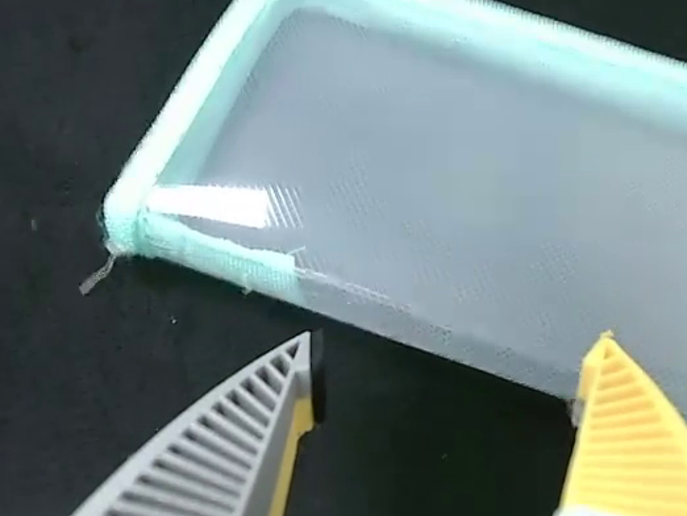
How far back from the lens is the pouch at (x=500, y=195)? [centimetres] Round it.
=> It's 21 centimetres away.
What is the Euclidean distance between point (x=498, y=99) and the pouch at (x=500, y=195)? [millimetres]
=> It's about 42 millimetres.
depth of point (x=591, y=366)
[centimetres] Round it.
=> It's roughly 12 centimetres from the lens.
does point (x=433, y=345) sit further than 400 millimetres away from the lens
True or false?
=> False.
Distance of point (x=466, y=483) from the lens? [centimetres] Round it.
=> The depth is 17 centimetres.
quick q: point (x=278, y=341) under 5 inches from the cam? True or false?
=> False.
